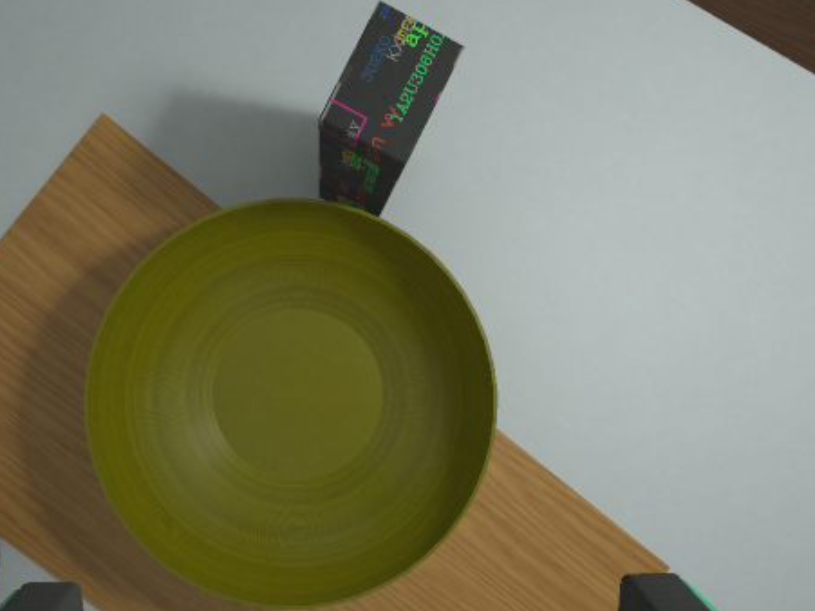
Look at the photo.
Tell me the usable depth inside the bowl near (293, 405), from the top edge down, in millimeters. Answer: 67
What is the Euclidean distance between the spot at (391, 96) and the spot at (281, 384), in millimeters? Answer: 207
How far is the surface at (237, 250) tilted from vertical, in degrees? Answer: 41
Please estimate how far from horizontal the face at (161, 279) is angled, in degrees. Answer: 61
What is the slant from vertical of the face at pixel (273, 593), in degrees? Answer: 15
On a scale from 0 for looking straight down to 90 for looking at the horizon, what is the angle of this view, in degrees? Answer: 8
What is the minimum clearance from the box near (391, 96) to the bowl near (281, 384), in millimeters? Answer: 8
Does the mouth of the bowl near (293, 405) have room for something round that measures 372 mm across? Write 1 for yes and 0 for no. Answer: 0
